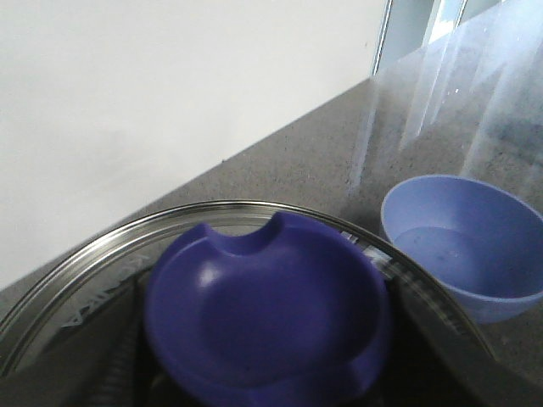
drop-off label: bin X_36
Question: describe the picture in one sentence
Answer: A dark blue rounded object is in front of a dark round item with a metallic rim, with a light blue open container on a grey surface next to a white wall.

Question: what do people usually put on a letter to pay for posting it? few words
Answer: A postage stamp

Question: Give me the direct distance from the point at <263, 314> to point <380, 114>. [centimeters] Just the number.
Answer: 56.5

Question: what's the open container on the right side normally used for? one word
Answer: Holding

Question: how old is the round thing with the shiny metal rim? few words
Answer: Can't tell from the photo

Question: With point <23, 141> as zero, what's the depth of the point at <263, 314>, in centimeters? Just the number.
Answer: -21.4

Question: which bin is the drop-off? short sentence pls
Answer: The drop-off is bin X_36.

